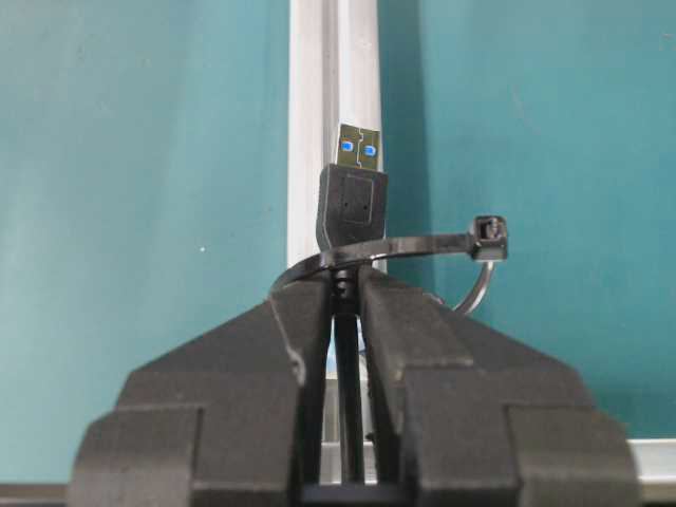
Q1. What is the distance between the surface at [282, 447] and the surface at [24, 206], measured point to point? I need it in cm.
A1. around 19.3 centimeters

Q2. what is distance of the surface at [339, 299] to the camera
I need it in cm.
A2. around 15.8 centimeters

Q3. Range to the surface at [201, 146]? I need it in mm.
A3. around 241 millimeters

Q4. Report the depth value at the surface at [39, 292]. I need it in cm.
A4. around 22.1 centimeters

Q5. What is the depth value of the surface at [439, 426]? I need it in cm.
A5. around 7.3 centimeters

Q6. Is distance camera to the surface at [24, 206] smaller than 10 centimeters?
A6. no

